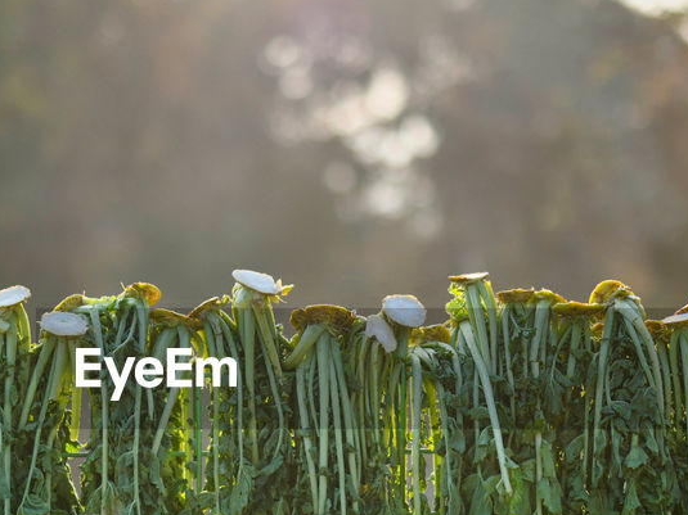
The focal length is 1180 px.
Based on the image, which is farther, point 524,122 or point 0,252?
point 524,122

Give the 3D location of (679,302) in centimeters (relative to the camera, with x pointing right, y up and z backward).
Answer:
(282, -39, -1008)

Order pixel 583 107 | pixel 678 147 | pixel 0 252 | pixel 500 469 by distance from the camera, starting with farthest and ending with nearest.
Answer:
pixel 583 107
pixel 0 252
pixel 678 147
pixel 500 469

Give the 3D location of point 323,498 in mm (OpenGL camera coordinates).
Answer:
(-44, -523, -2514)

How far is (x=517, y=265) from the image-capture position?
18.1 meters

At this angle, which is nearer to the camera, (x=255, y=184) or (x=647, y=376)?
(x=647, y=376)

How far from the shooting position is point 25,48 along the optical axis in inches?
672

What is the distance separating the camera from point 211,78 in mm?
19459

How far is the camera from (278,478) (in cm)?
255

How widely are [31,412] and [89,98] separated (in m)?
15.8

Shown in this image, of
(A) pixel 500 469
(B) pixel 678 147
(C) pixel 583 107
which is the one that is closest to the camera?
(A) pixel 500 469

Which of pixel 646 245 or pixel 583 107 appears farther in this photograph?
pixel 583 107

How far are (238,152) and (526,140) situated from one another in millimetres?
4686

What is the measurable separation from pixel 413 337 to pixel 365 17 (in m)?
18.9

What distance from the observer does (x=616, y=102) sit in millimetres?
18833

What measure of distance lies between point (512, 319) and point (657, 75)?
8387mm

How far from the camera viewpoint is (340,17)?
821 inches

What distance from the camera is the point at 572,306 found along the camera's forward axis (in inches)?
103

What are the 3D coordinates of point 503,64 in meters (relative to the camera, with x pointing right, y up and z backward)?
(2.83, 3.41, -21.62)

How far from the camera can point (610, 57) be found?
11393 millimetres

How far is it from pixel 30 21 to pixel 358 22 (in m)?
6.09

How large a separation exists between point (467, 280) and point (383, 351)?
0.24 meters

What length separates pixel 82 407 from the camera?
9.25ft
